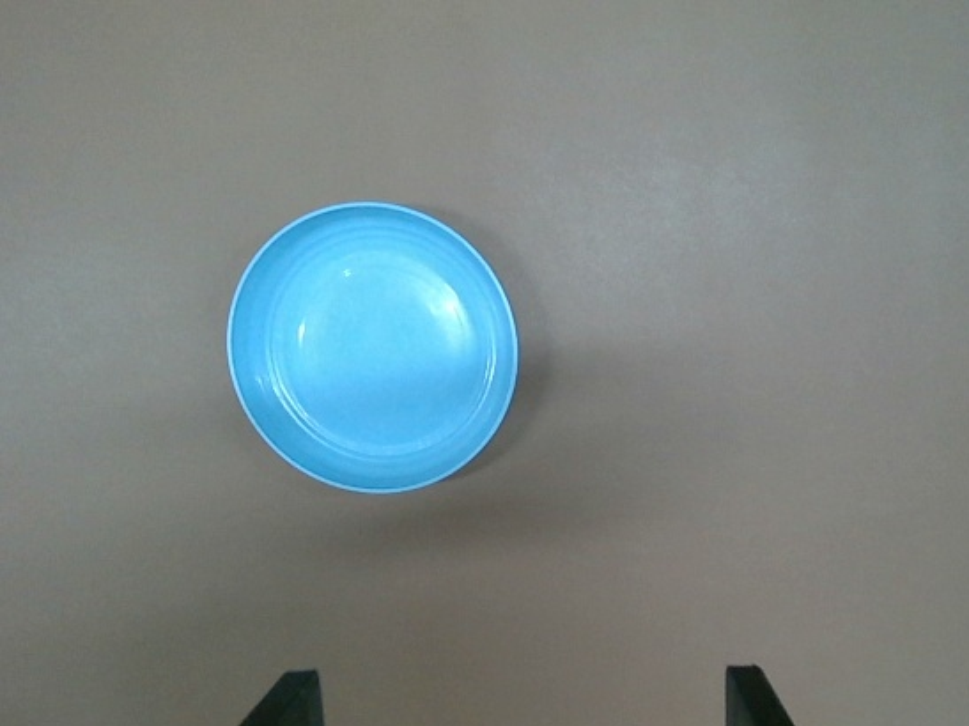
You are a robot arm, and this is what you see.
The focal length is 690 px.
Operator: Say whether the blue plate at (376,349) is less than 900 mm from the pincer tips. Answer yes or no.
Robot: Yes
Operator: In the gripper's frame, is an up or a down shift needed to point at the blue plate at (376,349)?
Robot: Up
